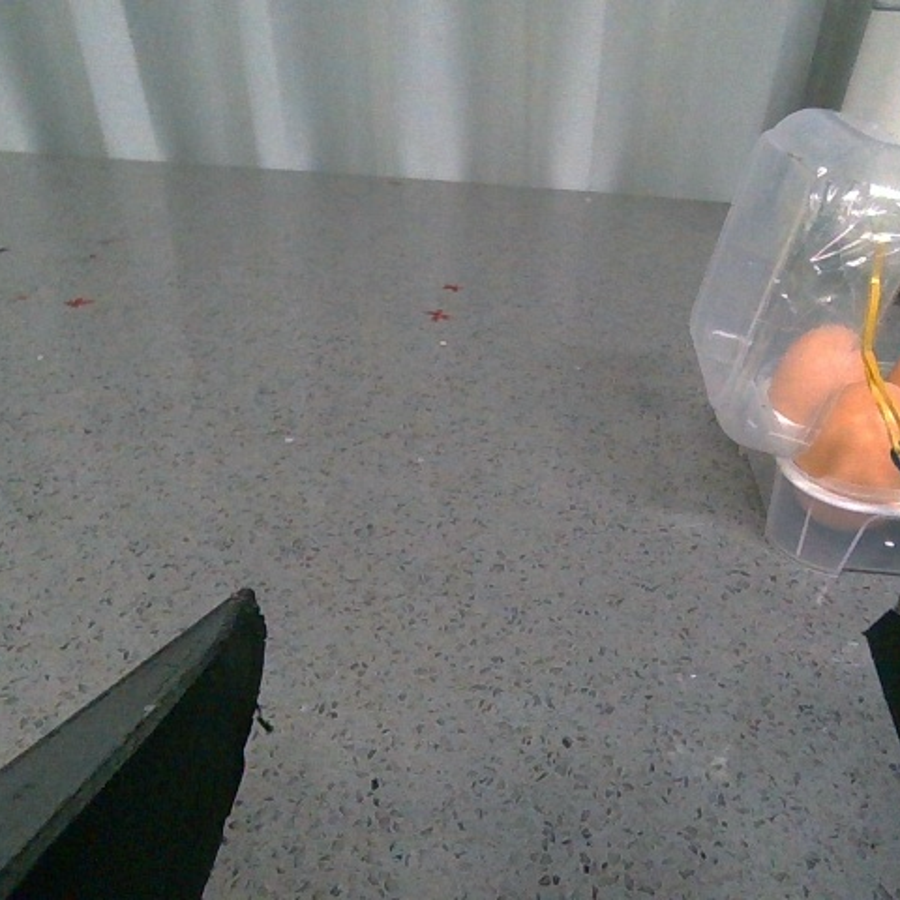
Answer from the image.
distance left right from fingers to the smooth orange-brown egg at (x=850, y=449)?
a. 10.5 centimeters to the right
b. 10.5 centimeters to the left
a.
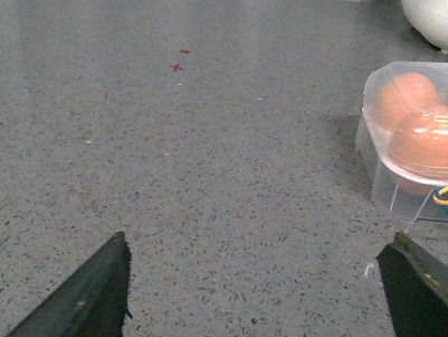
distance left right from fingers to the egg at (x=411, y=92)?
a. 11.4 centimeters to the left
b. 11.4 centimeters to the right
b.
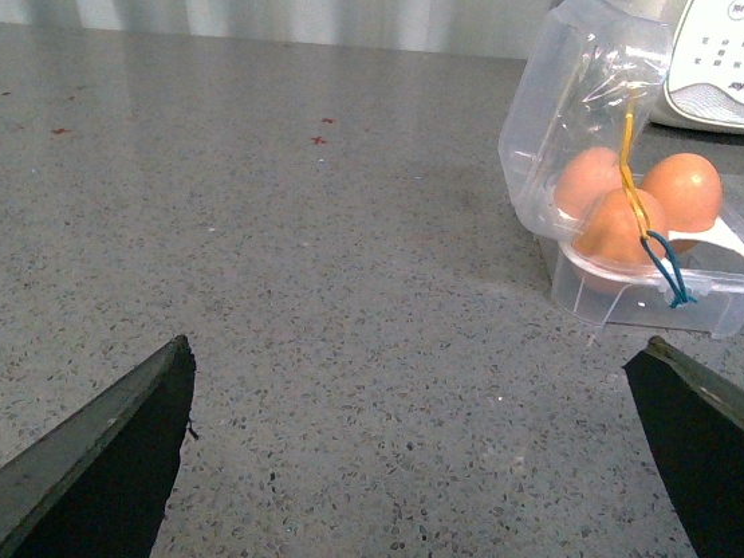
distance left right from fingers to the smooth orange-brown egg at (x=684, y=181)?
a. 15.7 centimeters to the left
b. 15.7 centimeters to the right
b.
